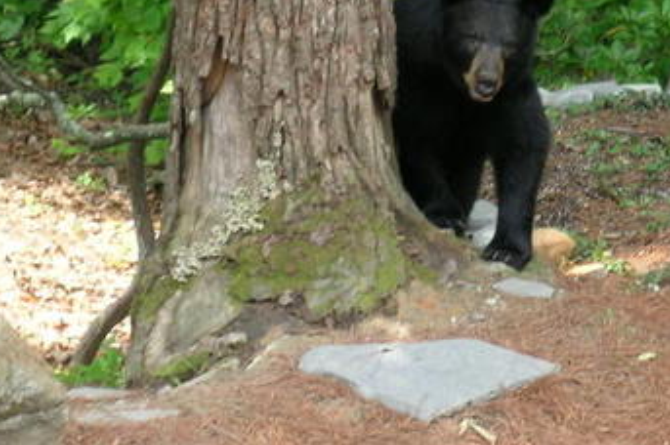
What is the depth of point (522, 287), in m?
5.96
